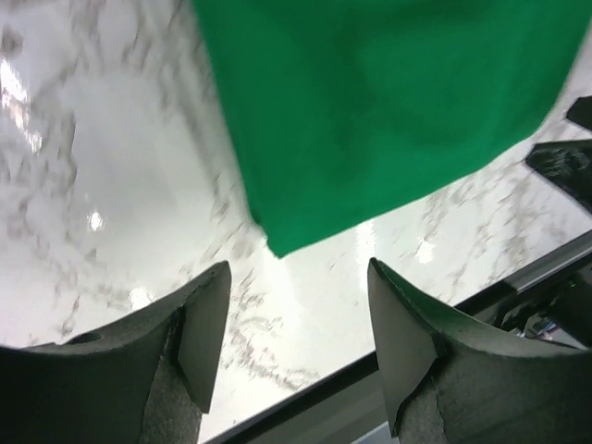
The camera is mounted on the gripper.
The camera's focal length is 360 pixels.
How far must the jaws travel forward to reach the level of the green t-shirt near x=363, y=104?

2.2 in.

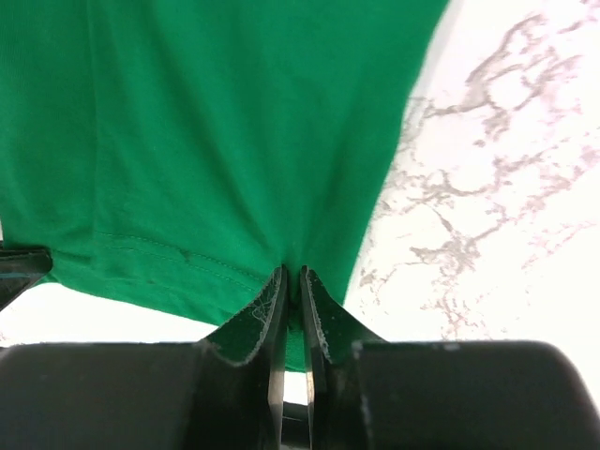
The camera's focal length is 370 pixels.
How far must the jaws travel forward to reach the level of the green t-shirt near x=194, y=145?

1.6 in.

